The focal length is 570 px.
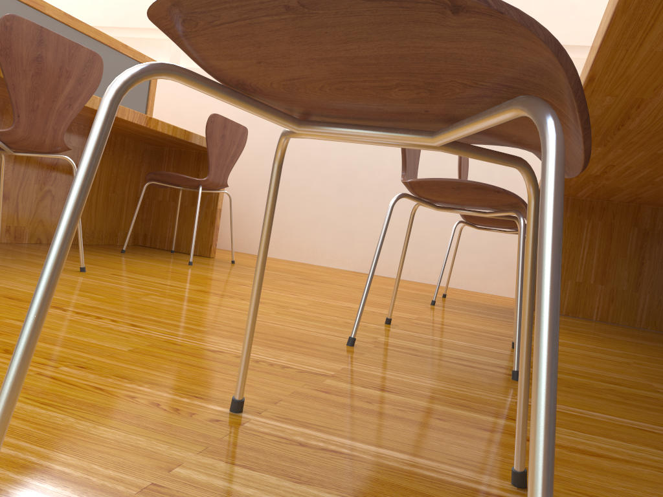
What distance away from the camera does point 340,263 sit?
143 inches

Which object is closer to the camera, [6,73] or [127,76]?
[127,76]

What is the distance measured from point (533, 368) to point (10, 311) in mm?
1132

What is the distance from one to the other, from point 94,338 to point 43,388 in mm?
293

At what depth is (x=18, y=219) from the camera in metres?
2.39

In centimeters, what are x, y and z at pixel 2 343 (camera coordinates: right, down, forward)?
(-52, 15, 91)

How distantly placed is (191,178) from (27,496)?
7.22 feet

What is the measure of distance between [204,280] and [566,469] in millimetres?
1563

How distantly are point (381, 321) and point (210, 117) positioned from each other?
133cm

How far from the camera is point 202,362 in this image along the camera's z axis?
978 mm

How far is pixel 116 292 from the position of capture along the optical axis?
156cm

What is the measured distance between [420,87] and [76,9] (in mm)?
4663

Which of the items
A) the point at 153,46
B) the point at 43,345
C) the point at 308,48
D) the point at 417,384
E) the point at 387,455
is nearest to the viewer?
the point at 308,48

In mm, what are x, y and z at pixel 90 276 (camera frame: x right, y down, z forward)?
(-744, 87, 1771)

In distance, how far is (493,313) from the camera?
2368 millimetres

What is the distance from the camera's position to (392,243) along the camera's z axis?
11.6 feet

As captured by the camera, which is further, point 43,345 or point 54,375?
point 43,345

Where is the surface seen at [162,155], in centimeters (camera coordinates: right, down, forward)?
(-93, -51, 315)

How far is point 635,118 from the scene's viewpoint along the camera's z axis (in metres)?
1.14

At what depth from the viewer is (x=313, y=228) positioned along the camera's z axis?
3.70 meters

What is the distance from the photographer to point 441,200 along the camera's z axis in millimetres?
1335

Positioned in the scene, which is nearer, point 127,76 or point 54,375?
point 127,76

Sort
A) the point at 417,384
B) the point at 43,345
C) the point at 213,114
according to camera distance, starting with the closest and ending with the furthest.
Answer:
the point at 43,345 → the point at 417,384 → the point at 213,114
